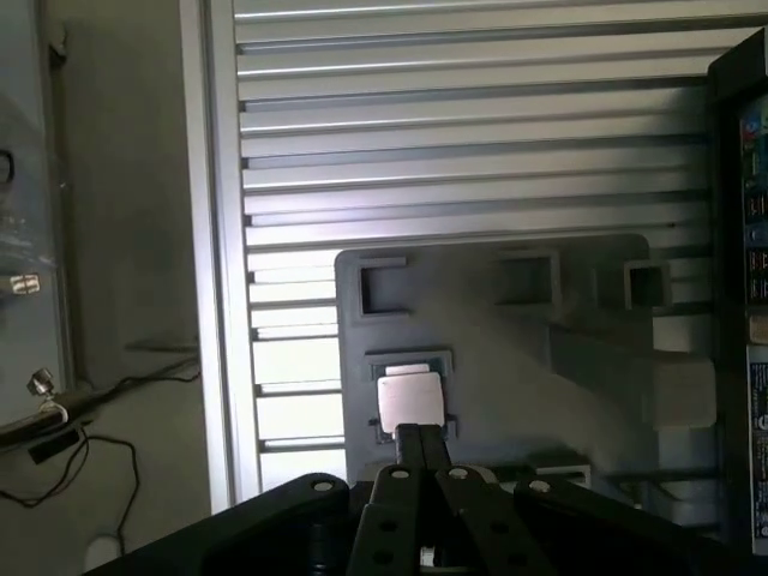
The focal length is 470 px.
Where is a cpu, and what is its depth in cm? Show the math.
Location: (408, 396)
Edge pixels: (376, 402), (443, 392)
Span in the image = sqrt((443 - 376)**2 + (402 - 392)**2) = 68 px
Actual span ~ 4.4 cm
Depth = focal length * actual span / span in the image = 470 * 4.4 / 68 = 30.4 cm
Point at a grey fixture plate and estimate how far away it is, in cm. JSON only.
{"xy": [517, 349], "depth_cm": 32.3}
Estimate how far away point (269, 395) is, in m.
0.334
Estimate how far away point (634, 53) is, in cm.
32.4
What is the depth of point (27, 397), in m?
1.066
